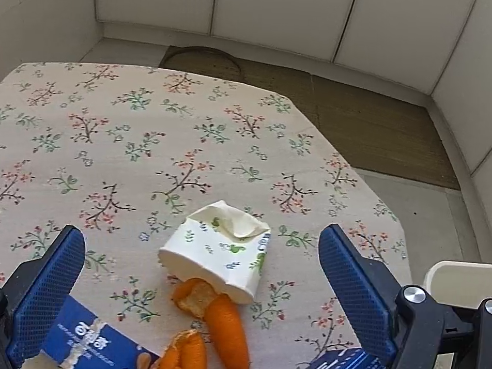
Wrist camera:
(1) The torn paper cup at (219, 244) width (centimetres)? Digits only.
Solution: 7.8
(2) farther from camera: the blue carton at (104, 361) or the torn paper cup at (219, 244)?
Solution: torn paper cup
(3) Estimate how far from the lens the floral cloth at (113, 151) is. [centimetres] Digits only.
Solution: 35.2
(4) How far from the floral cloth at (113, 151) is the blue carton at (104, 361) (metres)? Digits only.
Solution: 0.225
